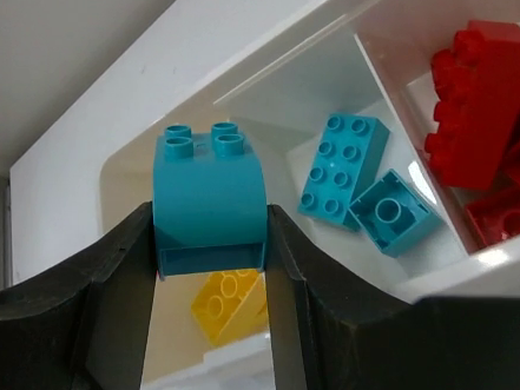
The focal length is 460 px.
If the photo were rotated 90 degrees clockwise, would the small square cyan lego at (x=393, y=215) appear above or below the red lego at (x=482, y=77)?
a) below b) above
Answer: b
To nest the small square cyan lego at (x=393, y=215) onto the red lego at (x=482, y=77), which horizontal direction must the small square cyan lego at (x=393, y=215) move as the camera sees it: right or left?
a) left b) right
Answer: b
